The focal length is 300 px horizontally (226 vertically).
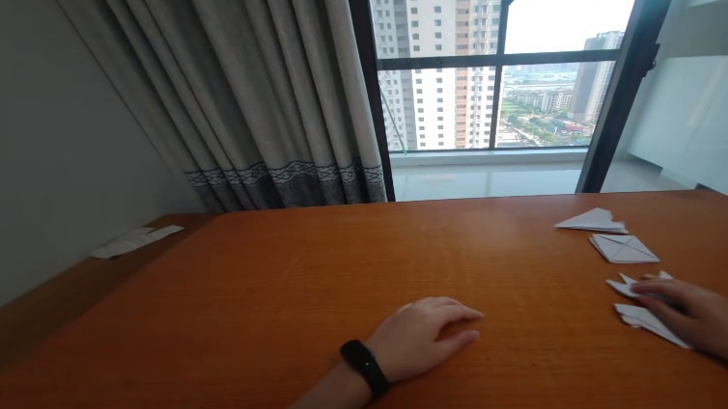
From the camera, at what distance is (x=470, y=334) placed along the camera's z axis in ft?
1.069

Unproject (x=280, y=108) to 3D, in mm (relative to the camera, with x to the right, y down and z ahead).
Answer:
(-265, -428, 1054)

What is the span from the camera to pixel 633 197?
2.274 ft

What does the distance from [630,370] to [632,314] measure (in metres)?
0.087

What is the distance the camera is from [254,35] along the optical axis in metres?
0.899

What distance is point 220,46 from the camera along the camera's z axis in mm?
877

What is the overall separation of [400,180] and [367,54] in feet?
7.160

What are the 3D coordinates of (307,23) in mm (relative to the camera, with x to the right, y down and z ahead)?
(-138, -617, 785)

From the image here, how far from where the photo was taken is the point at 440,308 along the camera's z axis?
1.080 feet

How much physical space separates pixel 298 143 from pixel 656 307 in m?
1.096

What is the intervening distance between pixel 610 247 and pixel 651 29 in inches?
40.68

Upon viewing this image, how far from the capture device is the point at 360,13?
0.897 meters

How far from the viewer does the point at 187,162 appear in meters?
1.240

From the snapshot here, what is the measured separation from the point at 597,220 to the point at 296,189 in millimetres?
1041

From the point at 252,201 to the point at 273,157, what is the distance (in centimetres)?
27.1

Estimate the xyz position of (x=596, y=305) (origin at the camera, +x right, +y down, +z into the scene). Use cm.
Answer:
(30.6, 17.7, 34.8)

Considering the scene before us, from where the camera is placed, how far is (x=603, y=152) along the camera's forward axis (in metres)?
1.083

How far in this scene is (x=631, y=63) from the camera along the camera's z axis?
839mm
